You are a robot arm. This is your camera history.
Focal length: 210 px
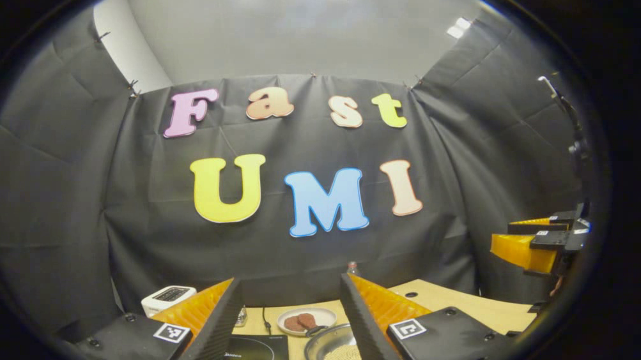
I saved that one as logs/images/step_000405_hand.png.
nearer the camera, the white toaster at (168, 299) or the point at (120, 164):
white toaster at (168, 299)
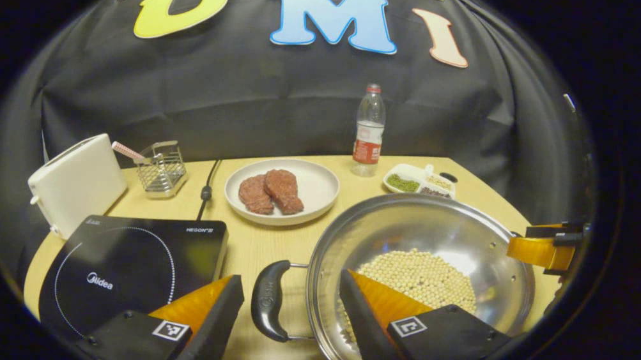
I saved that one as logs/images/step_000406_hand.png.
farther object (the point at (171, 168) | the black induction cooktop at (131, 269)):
point at (171, 168)
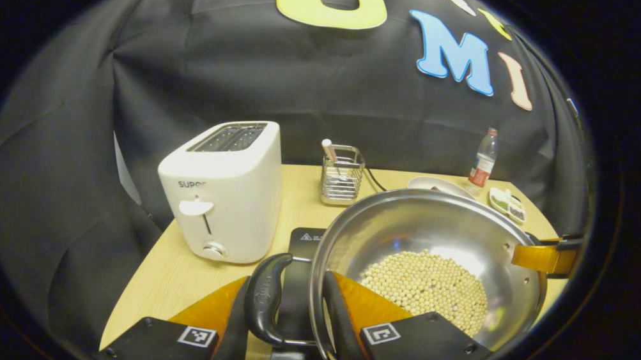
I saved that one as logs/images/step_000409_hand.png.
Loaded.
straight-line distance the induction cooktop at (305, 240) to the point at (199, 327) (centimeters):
21
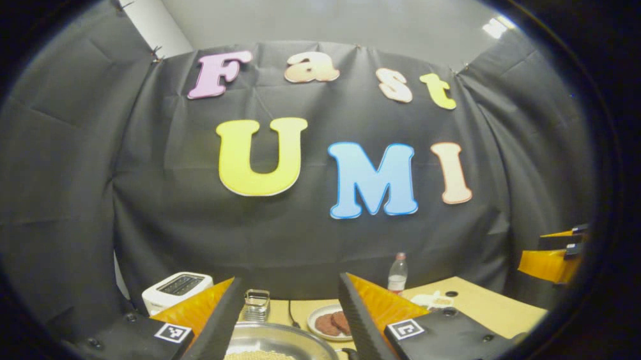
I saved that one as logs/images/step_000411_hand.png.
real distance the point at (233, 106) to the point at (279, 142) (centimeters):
28
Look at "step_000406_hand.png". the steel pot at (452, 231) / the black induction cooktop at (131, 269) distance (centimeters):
41
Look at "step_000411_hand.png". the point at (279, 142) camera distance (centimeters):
75
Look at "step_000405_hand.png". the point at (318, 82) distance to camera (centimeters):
116
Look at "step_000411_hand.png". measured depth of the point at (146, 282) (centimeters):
50
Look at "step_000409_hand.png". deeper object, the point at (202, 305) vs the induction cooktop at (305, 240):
induction cooktop at (305, 240)
